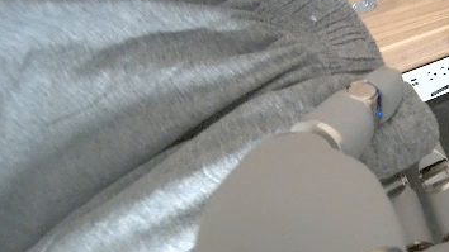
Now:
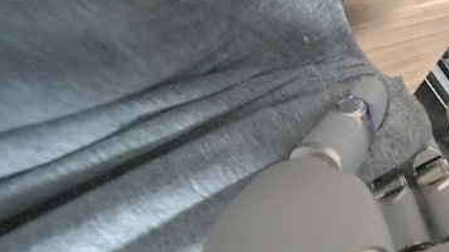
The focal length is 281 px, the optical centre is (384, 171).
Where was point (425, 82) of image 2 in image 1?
out of view
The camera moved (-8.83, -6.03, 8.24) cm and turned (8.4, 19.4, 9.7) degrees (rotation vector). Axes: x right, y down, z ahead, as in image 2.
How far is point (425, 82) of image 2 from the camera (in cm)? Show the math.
Match in image 1: out of view, so can't triangulate
Depth: about 63.1 cm
